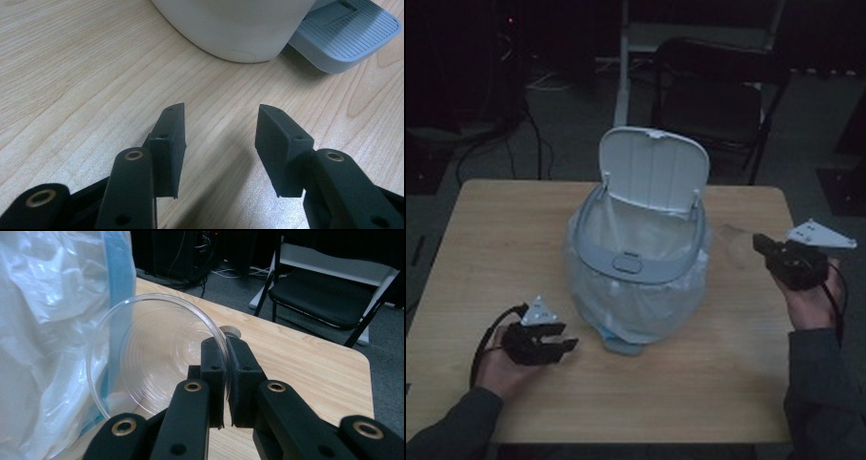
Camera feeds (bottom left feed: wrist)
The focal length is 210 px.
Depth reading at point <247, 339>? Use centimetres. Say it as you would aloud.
forty centimetres

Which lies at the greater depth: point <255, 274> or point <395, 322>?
point <255, 274>

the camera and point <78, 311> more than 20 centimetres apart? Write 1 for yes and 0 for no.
0

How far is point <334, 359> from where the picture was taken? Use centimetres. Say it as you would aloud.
thirty-seven centimetres

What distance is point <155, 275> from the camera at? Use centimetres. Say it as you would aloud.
one hundred sixty-three centimetres

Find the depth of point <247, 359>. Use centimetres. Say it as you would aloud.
nine centimetres

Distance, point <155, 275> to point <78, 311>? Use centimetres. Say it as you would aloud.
one hundred sixty-three centimetres

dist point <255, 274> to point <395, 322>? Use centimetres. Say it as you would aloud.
one hundred fifteen centimetres

